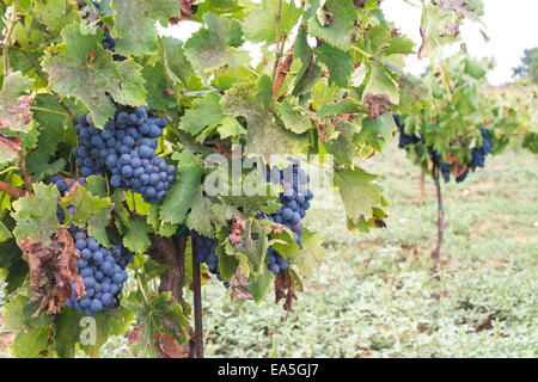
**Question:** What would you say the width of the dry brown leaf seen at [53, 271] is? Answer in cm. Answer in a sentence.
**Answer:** A gripper closing on the dry brown leaf seen at [53, 271] needs an opening of about 6.0 cm.

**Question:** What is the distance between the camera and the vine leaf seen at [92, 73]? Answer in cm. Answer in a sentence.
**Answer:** The vine leaf seen at [92, 73] lies at roughly 99.9 cm from the camera.

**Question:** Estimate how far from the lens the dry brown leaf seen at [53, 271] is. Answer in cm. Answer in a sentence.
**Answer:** The range from the camera to the dry brown leaf seen at [53, 271] is 100.0 cm.

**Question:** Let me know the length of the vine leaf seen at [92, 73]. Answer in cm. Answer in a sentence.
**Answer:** Based on the photo, the length of the vine leaf seen at [92, 73] is estimated at 13.1 cm.

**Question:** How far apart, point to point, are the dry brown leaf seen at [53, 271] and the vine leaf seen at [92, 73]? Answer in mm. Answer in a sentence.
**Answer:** A straight line from the dry brown leaf seen at [53, 271] to the vine leaf seen at [92, 73] would be 254 mm long.

